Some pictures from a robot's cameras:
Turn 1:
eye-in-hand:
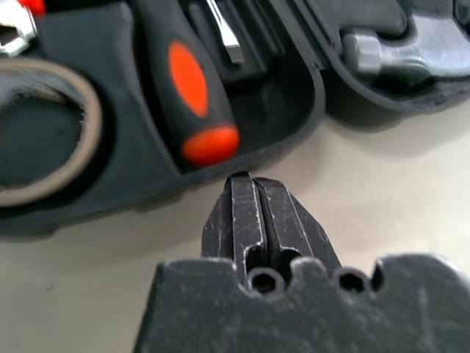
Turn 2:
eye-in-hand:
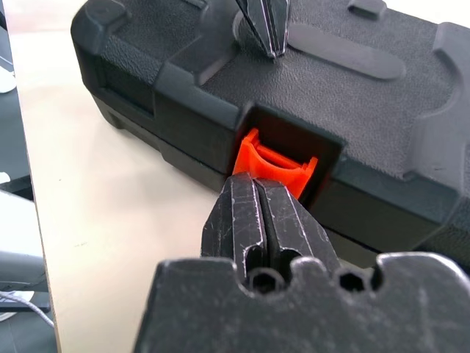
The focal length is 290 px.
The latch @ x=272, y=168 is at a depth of 99 mm.
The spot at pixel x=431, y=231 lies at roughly 90 mm from the camera.
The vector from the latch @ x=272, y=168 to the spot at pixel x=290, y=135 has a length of 15 mm.
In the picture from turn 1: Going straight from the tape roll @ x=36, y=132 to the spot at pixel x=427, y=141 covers 166 mm.
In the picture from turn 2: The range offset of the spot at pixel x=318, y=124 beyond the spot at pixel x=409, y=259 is 47 mm.
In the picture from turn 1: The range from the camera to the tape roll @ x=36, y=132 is 102 mm.
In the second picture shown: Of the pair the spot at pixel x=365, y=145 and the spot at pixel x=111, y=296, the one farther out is the spot at pixel x=111, y=296.
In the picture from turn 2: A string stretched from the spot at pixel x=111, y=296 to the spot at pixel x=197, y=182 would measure 66 mm.
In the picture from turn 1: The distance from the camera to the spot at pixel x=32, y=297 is 94 mm.
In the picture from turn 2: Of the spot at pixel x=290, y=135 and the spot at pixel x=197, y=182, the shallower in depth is the spot at pixel x=290, y=135.
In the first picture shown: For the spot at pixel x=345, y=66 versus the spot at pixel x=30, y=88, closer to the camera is the spot at pixel x=30, y=88.
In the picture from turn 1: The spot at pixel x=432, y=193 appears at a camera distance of 129 mm.
